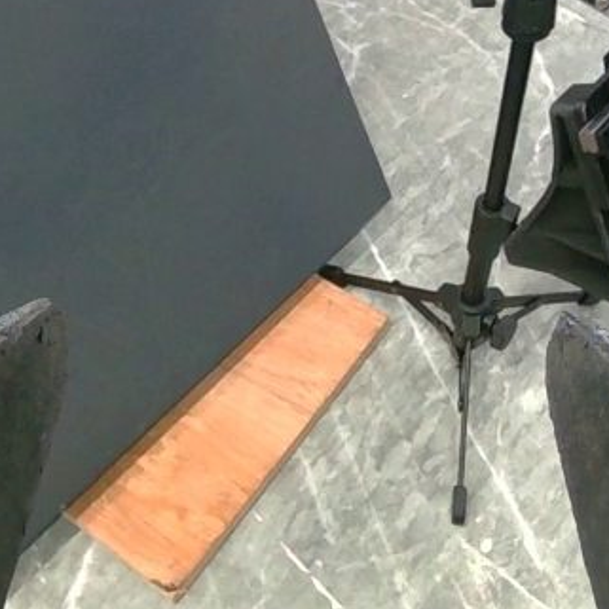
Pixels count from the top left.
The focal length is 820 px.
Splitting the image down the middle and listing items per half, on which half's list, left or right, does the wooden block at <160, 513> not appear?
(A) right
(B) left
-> (A) right
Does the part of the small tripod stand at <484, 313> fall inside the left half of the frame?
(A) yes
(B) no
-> (B) no
